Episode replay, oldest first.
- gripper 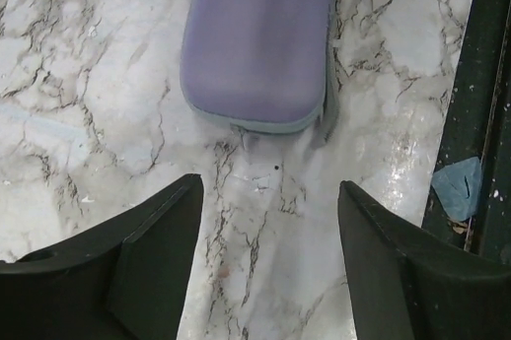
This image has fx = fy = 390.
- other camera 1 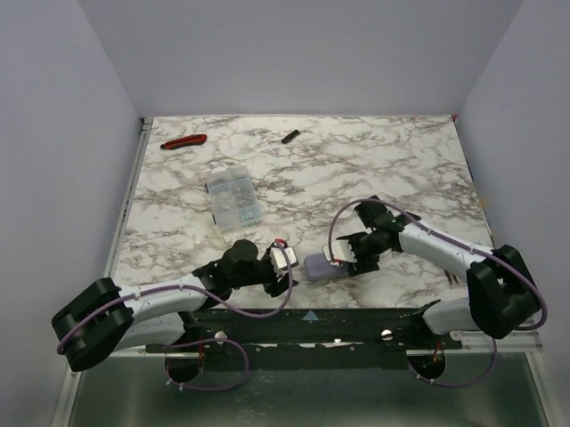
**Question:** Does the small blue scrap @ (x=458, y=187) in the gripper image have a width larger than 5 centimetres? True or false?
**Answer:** false

